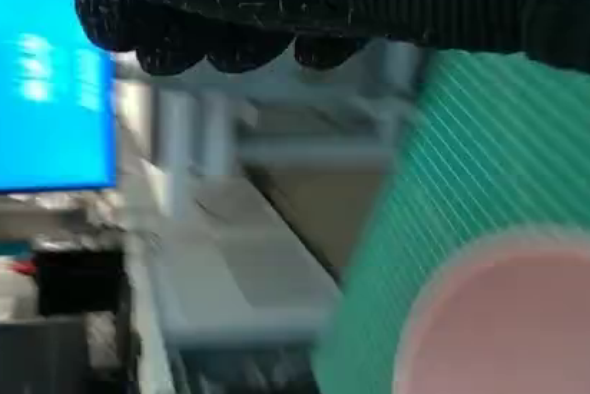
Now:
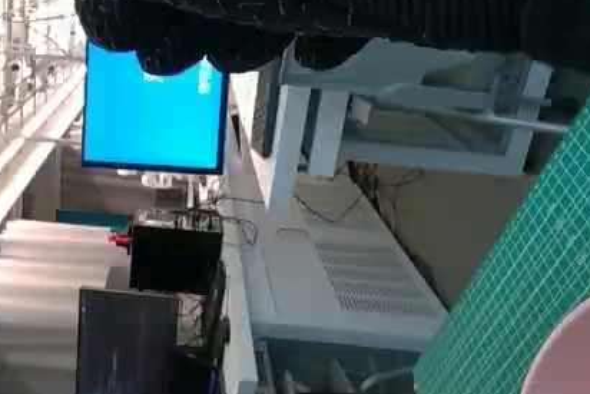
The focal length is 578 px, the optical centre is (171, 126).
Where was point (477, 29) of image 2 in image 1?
on the gripper
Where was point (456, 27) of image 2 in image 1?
on the gripper
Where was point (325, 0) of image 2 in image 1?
on the gripper
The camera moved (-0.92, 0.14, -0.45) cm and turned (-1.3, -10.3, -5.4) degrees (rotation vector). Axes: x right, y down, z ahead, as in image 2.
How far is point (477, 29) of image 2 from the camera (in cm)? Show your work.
In image 1: it moves with the camera, so can't triangulate
Estimated depth: about 5.8 cm
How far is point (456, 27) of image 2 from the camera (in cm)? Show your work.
In image 1: it moves with the camera, so can't triangulate
Estimated depth: about 5.8 cm
